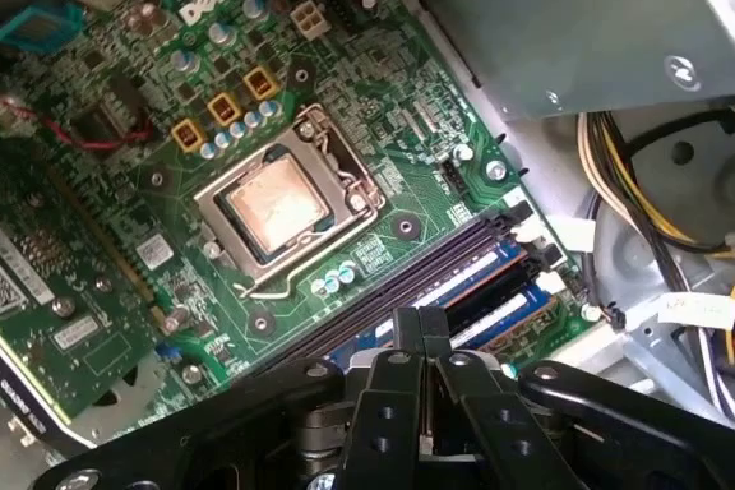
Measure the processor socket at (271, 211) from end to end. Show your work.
Physical size ≈ 6.7 cm
Edges: (222, 246), (354, 154)
Size in the image = sqrt((354 - 222)^2 + (246 - 154)^2) = 161 px
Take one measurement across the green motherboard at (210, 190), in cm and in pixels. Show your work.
Physical size ≈ 16.3 cm
Edges: (88, 9), (307, 334)
Size in the image = sqrt((307 - 88)^2 + (334 - 9)^2) = 392 px
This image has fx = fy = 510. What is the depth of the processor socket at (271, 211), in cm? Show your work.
Depth = focal length * physical size / size in the image = 510 * 6.7 / 161 = 21.2 cm
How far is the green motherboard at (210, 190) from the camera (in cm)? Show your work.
Depth = focal length * physical size / size in the image = 510 * 16.3 / 392 = 21.2 cm
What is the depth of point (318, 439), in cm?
10.7
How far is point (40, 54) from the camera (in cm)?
20.7
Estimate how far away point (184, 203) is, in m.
0.212
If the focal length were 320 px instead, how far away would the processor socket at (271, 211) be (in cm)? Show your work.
Depth = focal length * physical size / size in the image = 320 * 6.7 / 161 = 13.3 cm
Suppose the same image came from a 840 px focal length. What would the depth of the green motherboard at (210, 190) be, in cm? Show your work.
Depth = focal length * physical size / size in the image = 840 * 16.3 / 392 = 34.9 cm
